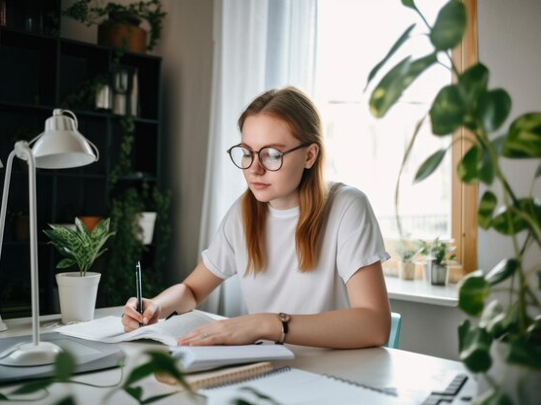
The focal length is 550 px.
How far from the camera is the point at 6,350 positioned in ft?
4.04

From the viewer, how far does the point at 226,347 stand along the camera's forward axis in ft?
3.78

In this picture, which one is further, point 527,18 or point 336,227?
point 527,18

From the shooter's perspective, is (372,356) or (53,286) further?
(53,286)

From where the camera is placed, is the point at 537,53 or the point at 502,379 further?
the point at 537,53

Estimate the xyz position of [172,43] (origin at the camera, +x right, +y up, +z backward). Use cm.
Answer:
(-66, 107, -370)

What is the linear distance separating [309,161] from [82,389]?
1.00 metres

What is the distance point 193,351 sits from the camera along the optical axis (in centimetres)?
108

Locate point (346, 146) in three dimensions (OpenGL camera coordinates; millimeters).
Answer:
(435, 321, -3107)

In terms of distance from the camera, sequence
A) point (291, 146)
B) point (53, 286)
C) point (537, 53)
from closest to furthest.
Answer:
point (291, 146) → point (537, 53) → point (53, 286)

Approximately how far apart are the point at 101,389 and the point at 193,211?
99.5 inches

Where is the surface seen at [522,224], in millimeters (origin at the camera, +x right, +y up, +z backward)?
(285, -25, -616)

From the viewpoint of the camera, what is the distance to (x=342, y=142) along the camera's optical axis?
312 centimetres

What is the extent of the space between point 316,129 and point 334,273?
464 mm

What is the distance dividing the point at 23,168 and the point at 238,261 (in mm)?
1677

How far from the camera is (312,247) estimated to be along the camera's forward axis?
67.1 inches

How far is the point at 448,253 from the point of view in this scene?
8.84 ft

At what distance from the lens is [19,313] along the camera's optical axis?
237 centimetres

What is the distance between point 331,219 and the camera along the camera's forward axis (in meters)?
1.71

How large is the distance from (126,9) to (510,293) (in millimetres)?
3187

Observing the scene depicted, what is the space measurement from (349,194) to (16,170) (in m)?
2.07

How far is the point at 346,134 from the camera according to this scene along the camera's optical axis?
3109 millimetres

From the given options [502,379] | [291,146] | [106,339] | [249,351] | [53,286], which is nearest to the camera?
[502,379]
